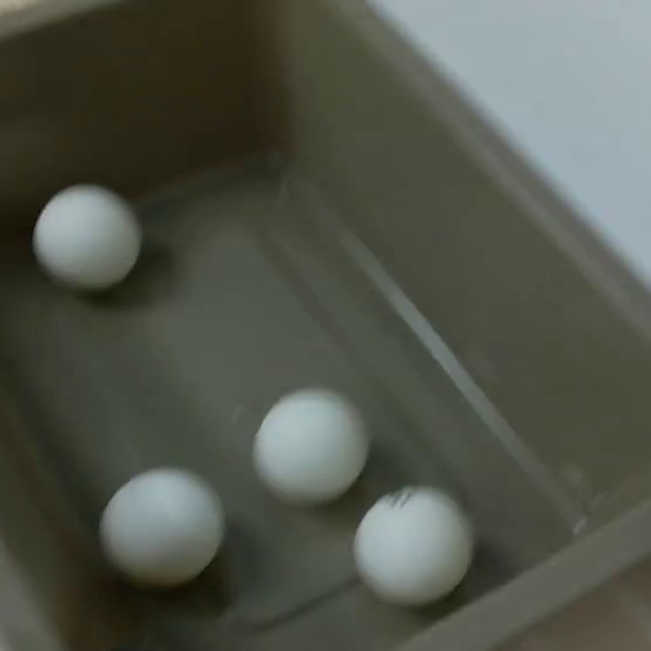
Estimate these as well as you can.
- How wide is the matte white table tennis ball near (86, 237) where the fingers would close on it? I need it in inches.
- Looks like 1.6 in.
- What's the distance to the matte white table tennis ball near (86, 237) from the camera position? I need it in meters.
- Roughly 0.425 m from the viewpoint.
